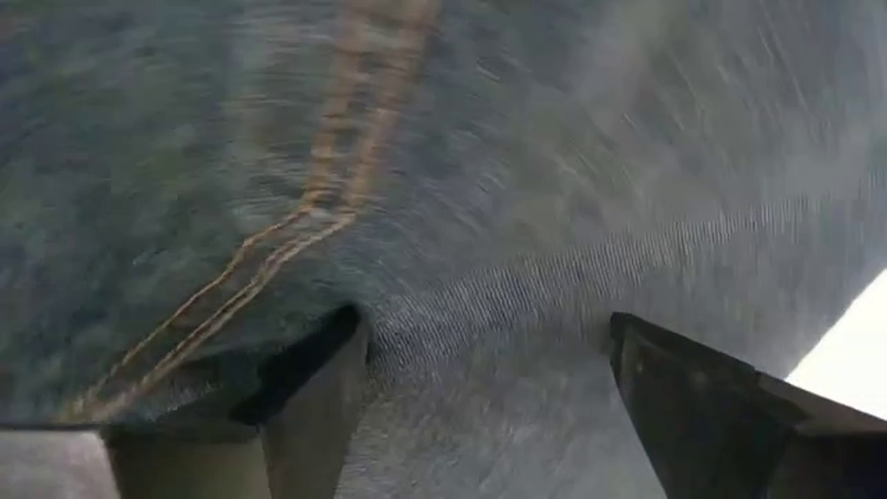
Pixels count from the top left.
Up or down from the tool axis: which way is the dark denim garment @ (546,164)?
up
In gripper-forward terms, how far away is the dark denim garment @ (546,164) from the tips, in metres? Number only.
0.006
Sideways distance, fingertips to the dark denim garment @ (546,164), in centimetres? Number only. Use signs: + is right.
1.2
